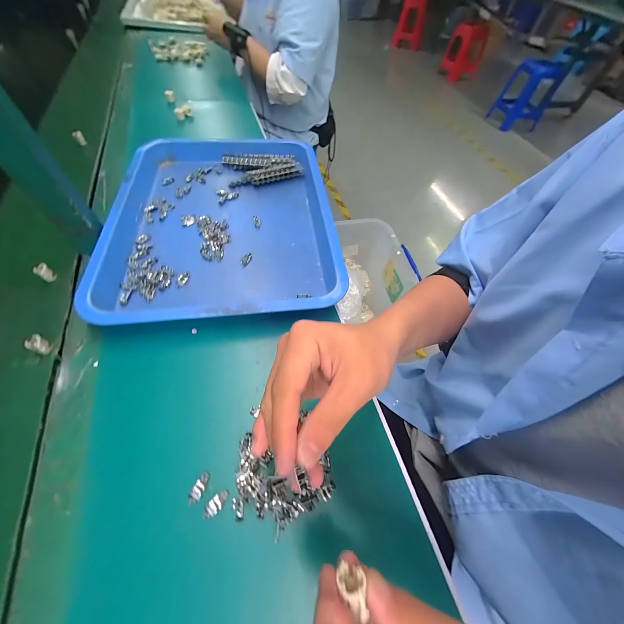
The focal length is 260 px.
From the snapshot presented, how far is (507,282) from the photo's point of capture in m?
0.248

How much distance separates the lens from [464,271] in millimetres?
332

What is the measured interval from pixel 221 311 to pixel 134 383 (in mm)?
137

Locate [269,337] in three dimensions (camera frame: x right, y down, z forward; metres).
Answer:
(-0.062, 0.037, 0.383)

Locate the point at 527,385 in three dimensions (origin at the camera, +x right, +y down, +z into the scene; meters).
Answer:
(0.166, 0.057, 0.203)

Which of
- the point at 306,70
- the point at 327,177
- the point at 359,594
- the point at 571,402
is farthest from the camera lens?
the point at 327,177

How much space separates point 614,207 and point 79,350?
1.728 feet

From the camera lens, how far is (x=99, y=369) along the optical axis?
0.310 metres

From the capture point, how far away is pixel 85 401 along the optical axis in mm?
293

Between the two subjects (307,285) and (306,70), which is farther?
(306,70)

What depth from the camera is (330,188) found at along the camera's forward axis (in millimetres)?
1766

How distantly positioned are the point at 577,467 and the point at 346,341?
0.620 feet

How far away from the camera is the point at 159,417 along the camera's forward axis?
1.054 feet

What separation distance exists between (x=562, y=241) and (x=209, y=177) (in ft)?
1.810

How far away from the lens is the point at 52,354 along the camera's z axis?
0.316 meters

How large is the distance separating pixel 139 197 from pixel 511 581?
0.690 metres

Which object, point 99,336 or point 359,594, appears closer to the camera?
point 359,594

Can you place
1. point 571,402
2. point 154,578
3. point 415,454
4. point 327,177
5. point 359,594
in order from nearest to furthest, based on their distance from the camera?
point 359,594
point 571,402
point 154,578
point 415,454
point 327,177

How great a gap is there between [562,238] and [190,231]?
0.462 m

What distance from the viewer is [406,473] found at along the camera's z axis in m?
0.277

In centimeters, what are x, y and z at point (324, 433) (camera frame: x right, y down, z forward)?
(0.7, 7.3, 15.7)

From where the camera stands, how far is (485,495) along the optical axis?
0.825ft

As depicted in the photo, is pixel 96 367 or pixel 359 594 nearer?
pixel 359 594
